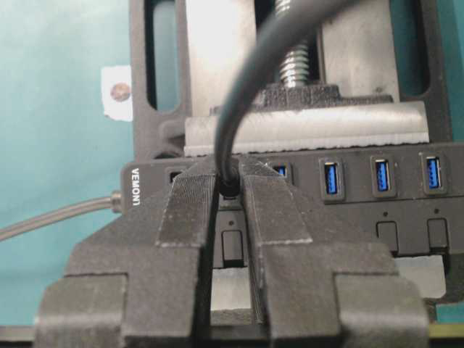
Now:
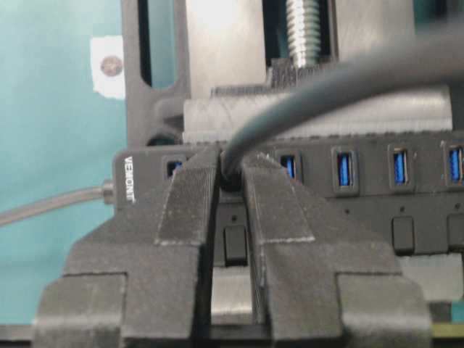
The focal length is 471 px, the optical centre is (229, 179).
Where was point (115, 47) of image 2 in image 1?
[124, 75]
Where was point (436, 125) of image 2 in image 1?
[414, 138]
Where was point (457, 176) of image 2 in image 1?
[435, 184]
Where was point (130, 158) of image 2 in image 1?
[136, 170]
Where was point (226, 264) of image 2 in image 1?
[224, 266]
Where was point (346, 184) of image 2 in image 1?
[333, 192]
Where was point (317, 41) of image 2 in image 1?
[306, 66]
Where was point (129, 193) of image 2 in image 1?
[135, 201]
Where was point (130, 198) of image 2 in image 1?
[136, 205]
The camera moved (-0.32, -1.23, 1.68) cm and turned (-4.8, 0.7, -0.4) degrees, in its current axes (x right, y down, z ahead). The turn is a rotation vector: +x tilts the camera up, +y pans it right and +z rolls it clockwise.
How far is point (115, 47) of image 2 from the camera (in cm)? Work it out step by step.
Same point in image 1: (124, 75)
Lens distortion: small
Corrected for the turn = (124, 75) rotated by (4.8, -0.7, 0.4) degrees = (116, 32)
Parallax in y = 32 - 47 = -15 px
Pixels from centre = 32 - 179 = -147 px
Depth = (focal length * move down - pixels from centre * move ahead) / parallax = (471 * (-1.23) - (-147) * 1.68) / (-15) = (-579.33 - (-246.96)) / (-15) = -332.37 / (-15) = 22.2 cm
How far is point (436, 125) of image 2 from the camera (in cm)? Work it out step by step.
Same point in image 1: (414, 138)
Lens distortion: small
Corrected for the turn = (414, 138) rotated by (4.8, -0.7, 0.4) degrees = (410, 99)
Parallax in x = 410 - 436 = -26 px
Pixels from centre = 410 - 229 = 181 px
Depth = (focal length * move right - pixels from centre * move ahead) / parallax = (471 * (-0.32) - 181 * 1.68) / (-26) = (-150.72 - 304.08) / (-26) = -454.8 / (-26) = 17.5 cm
